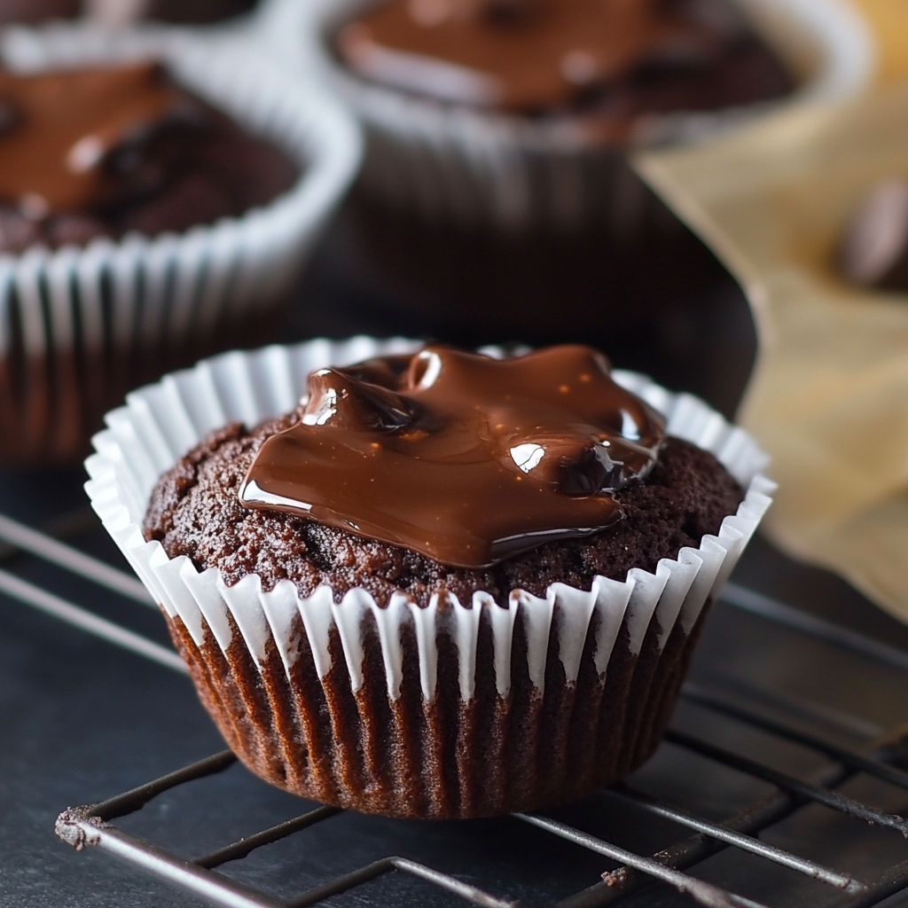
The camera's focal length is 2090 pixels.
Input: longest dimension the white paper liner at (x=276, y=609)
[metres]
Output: roughly 0.065 metres
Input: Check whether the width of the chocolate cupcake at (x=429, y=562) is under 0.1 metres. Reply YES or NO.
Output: YES
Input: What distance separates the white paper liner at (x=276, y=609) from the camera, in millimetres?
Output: roughly 206 millimetres
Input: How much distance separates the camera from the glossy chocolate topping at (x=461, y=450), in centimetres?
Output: roughly 21.2 centimetres
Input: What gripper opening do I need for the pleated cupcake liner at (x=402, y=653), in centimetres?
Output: roughly 6.2 centimetres
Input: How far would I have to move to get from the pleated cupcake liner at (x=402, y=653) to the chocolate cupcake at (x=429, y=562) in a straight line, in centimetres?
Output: roughly 0.9 centimetres
